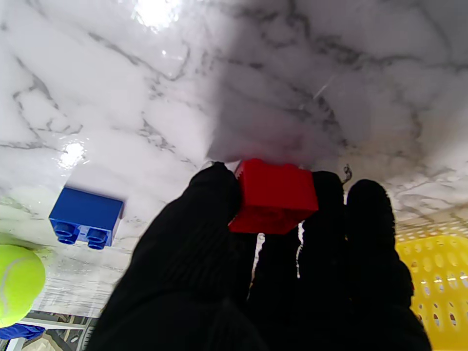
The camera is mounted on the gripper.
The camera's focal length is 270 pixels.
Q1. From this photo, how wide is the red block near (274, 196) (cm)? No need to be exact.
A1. ~3 centimetres

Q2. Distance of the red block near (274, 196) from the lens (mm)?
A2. ~108 millimetres

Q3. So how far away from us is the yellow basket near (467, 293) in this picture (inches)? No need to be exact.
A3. ~5 inches

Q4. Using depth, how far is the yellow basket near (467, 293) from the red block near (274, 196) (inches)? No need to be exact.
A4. ~5 inches

